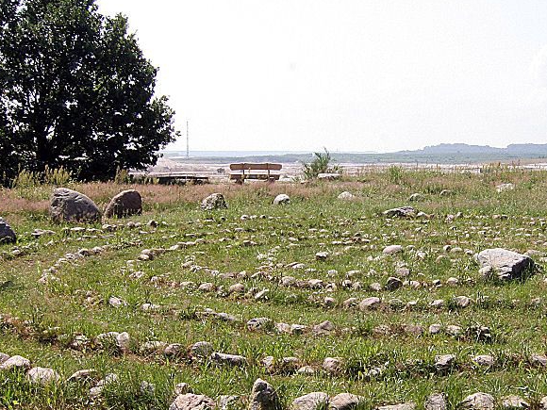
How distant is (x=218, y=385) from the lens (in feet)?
18.1

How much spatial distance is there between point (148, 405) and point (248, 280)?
4.37m

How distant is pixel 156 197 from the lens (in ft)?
63.9

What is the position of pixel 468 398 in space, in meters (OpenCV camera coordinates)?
(1.46, 1.46, 4.83)

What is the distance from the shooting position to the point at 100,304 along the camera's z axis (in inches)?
330

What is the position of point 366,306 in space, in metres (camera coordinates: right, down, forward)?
(1.12, 1.23, 7.90)

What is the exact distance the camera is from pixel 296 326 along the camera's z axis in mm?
7150

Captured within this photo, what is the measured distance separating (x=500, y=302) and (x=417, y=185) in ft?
46.4

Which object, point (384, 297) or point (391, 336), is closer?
point (391, 336)

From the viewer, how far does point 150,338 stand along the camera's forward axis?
681 cm

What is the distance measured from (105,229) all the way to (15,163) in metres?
19.4

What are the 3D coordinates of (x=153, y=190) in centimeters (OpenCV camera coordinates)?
(-345, -41, 2054)

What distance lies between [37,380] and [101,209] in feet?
41.3

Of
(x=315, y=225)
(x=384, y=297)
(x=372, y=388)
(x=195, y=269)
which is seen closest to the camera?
(x=372, y=388)

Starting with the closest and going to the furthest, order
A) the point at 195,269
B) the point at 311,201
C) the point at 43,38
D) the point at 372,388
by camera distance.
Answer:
the point at 372,388 < the point at 195,269 < the point at 311,201 < the point at 43,38

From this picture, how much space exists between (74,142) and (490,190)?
2044 cm

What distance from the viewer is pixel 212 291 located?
9021 millimetres

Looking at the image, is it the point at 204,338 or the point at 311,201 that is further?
the point at 311,201

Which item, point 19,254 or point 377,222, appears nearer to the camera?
point 19,254

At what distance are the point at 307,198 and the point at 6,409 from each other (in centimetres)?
1428

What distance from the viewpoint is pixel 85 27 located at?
32.7 m

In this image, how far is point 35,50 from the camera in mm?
32339

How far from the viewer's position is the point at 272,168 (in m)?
28.4
